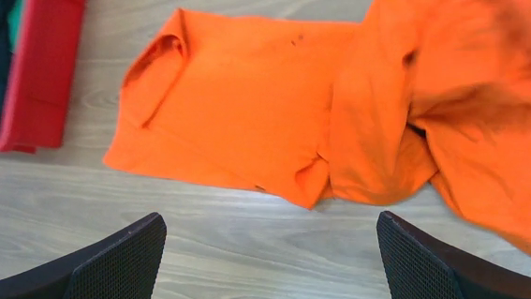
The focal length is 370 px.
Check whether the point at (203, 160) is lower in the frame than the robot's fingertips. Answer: No.
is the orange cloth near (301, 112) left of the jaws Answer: no
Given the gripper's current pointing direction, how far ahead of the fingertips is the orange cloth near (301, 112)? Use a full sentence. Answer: Counting only the direction the gripper points, the orange cloth near (301, 112) is ahead of the jaw tips by 17.9 cm.
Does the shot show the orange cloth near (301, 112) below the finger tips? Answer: No.
